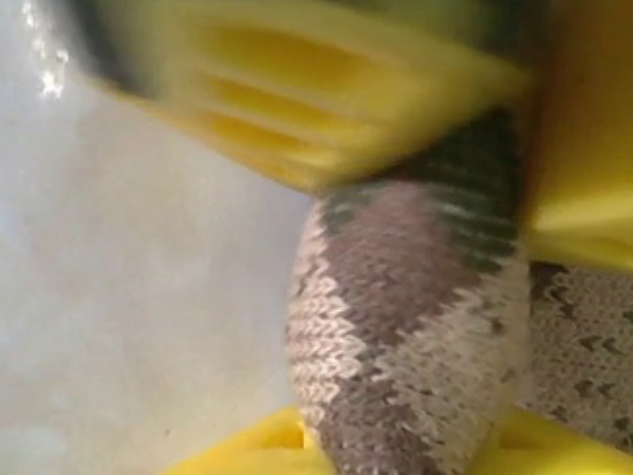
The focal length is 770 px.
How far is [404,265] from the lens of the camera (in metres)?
0.075

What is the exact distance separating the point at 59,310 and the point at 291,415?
0.034m

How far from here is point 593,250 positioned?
75 mm

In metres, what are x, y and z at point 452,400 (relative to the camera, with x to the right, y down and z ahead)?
(0.013, 0.015, 0.074)

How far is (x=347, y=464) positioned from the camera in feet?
0.249

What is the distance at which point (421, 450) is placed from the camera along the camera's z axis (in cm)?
7.2

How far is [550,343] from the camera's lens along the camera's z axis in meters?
0.114

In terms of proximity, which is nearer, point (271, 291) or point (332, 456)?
point (332, 456)

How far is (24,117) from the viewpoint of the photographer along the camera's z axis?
102mm

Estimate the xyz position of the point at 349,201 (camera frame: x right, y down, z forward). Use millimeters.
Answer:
(3, -4, 79)

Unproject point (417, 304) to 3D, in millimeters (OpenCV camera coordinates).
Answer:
(10, 6, 74)

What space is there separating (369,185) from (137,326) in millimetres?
41

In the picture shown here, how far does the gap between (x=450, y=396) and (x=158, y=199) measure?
0.050 m

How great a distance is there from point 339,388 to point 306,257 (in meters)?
0.015

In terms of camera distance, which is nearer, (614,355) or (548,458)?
(548,458)

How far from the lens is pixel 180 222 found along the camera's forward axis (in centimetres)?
10.5

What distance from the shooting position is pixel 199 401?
103 millimetres

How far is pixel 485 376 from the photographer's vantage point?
0.075 metres

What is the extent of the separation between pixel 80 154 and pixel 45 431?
35mm

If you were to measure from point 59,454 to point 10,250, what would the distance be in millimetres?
26
